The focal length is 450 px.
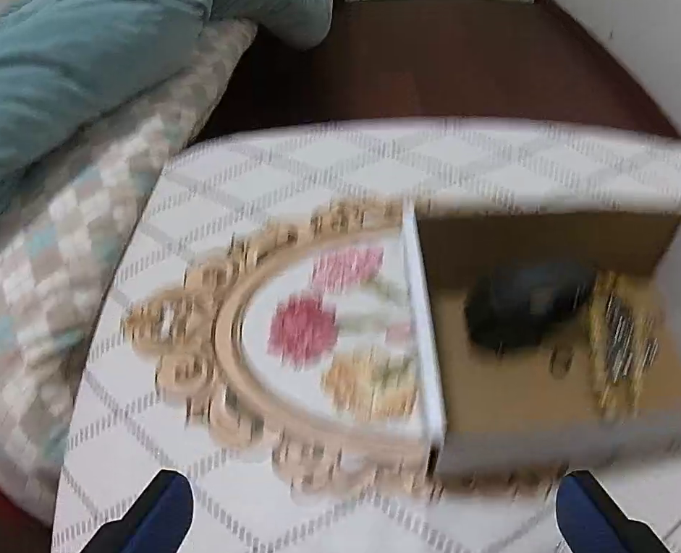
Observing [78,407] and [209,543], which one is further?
[78,407]

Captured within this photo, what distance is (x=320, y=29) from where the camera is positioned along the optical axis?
1.062 meters

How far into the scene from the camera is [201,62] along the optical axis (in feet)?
1.902

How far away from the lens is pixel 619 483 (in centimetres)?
18.6

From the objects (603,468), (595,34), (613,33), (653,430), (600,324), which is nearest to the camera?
(653,430)

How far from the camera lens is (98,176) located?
387 millimetres

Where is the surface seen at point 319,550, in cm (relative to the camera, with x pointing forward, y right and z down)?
(19.1, -1.3, 13.6)

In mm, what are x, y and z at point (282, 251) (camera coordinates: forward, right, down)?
(315, -41, -18)

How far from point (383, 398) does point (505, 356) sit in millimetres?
75

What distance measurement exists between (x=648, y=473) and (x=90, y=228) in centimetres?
45.9

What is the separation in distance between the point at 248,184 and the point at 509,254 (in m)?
0.223

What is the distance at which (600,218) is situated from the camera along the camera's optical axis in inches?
8.68

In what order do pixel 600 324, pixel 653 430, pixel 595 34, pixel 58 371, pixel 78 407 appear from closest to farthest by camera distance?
pixel 653 430, pixel 600 324, pixel 78 407, pixel 58 371, pixel 595 34

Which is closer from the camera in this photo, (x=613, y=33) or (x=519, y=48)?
(x=613, y=33)

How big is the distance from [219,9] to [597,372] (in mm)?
750

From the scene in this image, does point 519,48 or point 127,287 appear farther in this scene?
point 519,48

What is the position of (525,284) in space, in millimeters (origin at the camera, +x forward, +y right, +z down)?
(211, 93, 2)

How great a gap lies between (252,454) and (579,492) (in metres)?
0.184

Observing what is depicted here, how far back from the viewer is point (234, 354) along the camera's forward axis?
26.9cm

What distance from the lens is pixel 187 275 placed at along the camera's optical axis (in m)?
0.314

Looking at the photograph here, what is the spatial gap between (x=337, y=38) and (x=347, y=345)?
1685mm

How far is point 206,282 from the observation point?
30.8cm

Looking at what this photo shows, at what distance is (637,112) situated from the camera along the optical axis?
3.822ft
